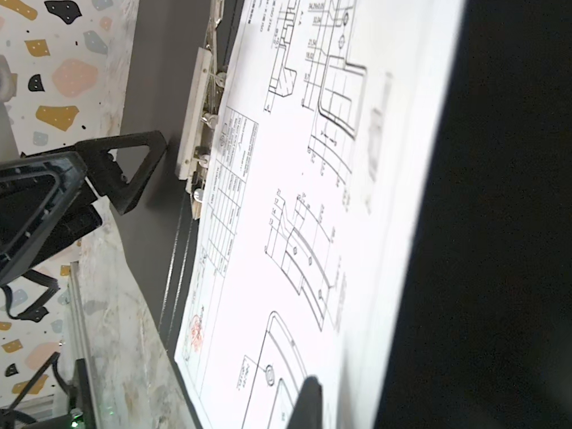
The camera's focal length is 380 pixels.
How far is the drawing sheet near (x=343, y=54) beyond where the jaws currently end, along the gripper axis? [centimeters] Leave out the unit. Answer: 8.9
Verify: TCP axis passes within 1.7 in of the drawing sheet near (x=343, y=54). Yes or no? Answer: no
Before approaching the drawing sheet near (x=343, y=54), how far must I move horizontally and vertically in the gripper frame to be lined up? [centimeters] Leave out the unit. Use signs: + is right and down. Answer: [0.6, -6.1]
